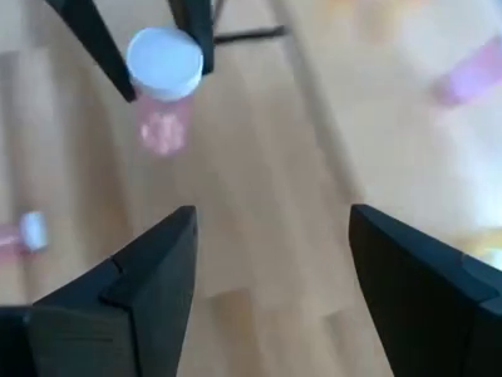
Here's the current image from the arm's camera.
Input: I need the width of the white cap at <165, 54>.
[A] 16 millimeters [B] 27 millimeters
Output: B
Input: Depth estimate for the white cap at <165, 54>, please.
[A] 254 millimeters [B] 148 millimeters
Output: B
